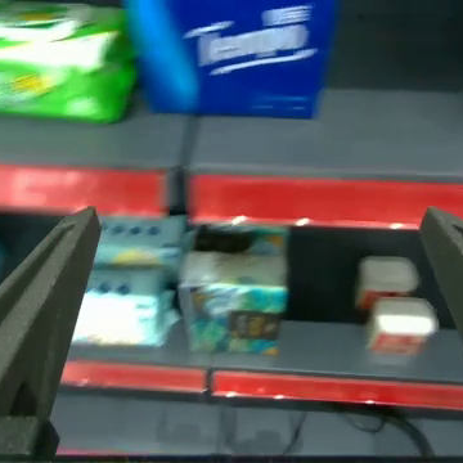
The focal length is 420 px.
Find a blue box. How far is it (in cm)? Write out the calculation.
Pixel: (233, 58)
Endpoints: (139, 59), (327, 59)
Size in the image = 327 - 139 = 188 px
Real size ~ 15.8 cm
Distance = focal length * real size / size in the image = 420 * 15.8 / 188 = 35.3 cm
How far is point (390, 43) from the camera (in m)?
0.494
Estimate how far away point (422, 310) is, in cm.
62.6
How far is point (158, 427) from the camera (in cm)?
92.3
